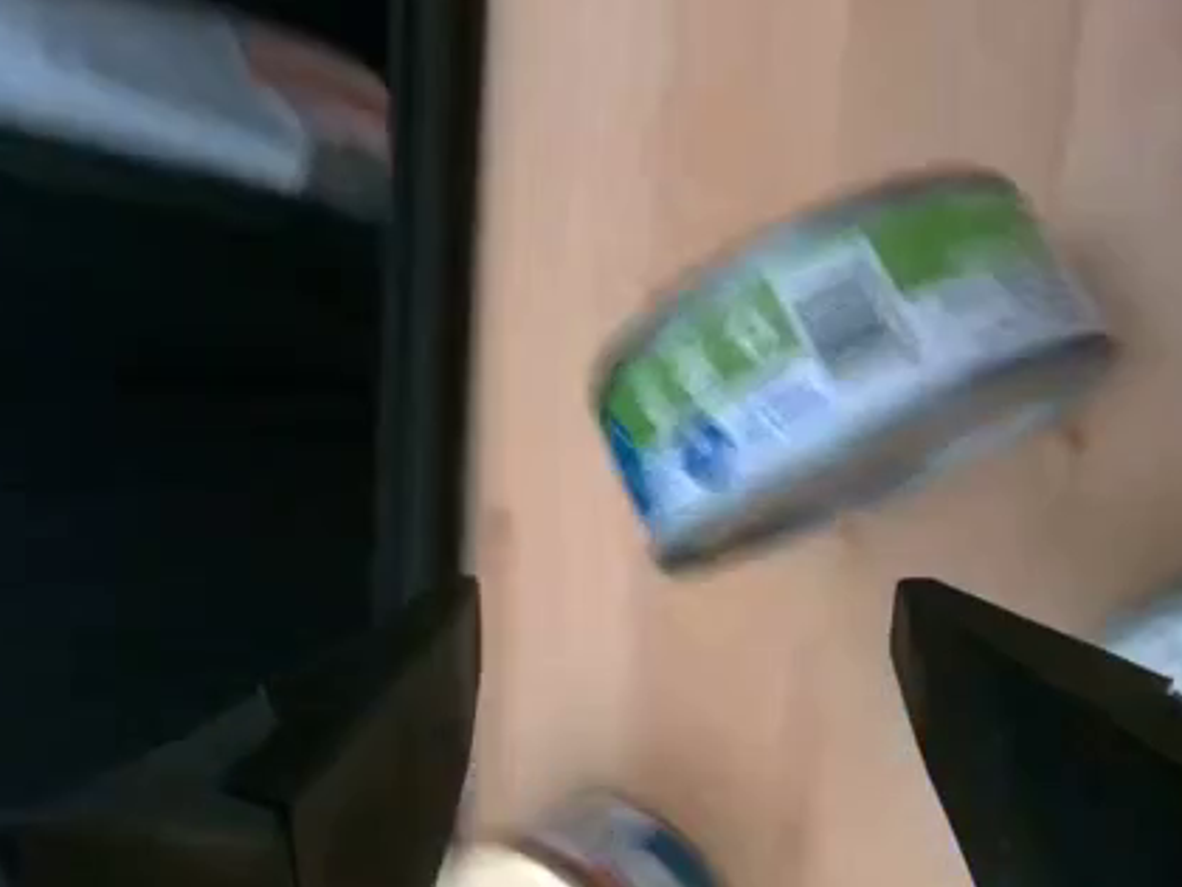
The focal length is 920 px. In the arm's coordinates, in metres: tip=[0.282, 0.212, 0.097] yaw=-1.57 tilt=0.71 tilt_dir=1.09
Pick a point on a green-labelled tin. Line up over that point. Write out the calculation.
Green-labelled tin: at (882, 336)
Where the gripper would land: (968, 542)
Error right in the image ≈ 0.011 m (measured parallel to the ground, though from here the point appears left of the landing spot)
Error up in the image ≈ 0.036 m
Image right, in the arm's axes = (cos(yaw), sin(yaw)) = (cos(-1.57), sin(-1.57)) = (0.001, -1.000)
Image up, in the arm's axes = (-sin(yaw), cos(yaw)) = (1.000, 0.001)
Move = error right × image right + error up × image up = 0.011 × (0.001, -1.000) + 0.036 × (1.000, 0.001) = (0.036, -0.011) m
Target = tip + move = (0.282, 0.212) + (0.036, -0.011) = (0.318, 0.201) m
Length of the move = √(0.036² + (-0.011)²) = 0.038 m
Lined up to begin with (within 0.02 m)? 0.038 ≥ 0.02, so no
